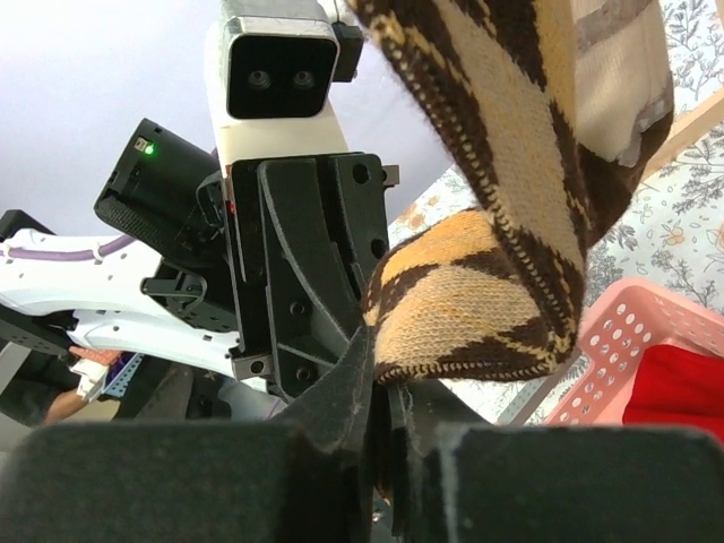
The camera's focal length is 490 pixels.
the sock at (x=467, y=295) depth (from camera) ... 9.9 centimeters
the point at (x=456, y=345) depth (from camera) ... 9.4 centimeters
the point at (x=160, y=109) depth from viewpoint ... 64.2 centimeters
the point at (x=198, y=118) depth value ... 65.7 centimeters
